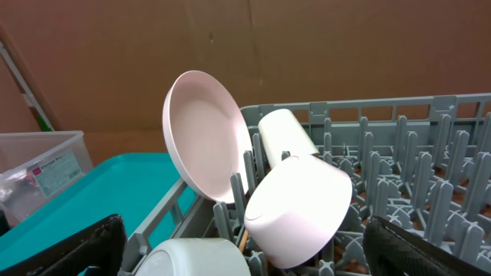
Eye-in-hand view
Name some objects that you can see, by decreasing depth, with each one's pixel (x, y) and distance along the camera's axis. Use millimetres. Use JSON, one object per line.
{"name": "clear plastic container", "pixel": [35, 168], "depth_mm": 421}
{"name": "white cup", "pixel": [280, 130], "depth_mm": 358}
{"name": "pink bowl", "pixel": [206, 137], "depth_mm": 358}
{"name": "gray dish rack", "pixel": [421, 165], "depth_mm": 275}
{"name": "white cup", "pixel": [298, 208], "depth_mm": 204}
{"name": "white cup", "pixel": [177, 257], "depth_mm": 167}

